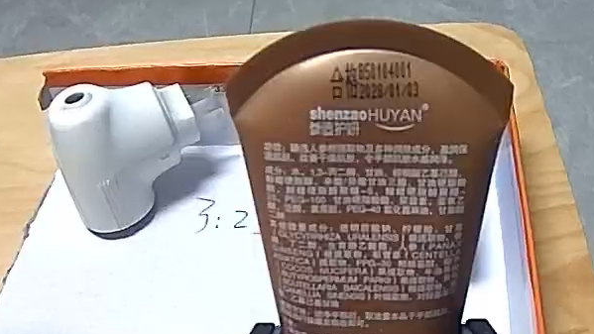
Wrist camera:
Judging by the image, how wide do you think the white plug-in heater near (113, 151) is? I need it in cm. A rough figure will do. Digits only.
7
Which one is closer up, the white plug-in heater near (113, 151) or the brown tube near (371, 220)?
brown tube
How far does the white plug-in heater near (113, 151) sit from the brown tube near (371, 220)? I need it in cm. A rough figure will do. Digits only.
21
